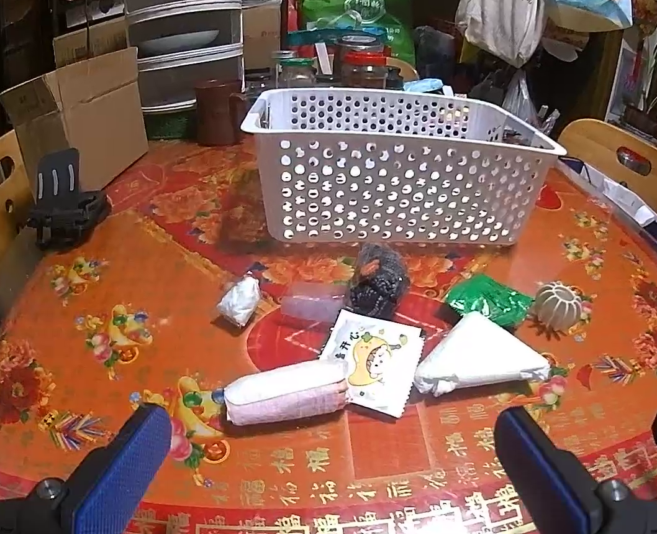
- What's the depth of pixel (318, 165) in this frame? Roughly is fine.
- It's roughly 31 centimeters from the lens.
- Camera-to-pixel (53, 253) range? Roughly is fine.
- That's 37 centimeters.
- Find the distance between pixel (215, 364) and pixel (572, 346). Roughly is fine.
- approx 30 centimeters
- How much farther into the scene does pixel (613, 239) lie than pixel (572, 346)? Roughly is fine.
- Pixel (613, 239) sits 16 centimeters further back.
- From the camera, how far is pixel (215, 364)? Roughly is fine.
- It's roughly 26 centimeters from the lens.
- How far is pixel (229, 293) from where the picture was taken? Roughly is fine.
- 29 centimeters.
